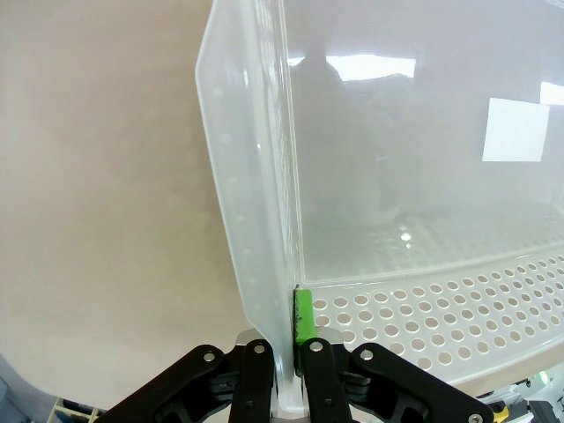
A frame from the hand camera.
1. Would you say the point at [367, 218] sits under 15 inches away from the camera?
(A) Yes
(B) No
(A)
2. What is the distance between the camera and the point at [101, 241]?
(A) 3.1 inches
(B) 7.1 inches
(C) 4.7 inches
(B)
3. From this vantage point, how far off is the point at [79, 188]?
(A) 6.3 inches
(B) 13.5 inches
(A)
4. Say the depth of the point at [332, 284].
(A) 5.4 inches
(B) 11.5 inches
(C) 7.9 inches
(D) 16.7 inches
(C)
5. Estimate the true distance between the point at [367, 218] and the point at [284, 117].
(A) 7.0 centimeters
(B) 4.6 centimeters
(A)
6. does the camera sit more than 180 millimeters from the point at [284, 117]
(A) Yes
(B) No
(B)
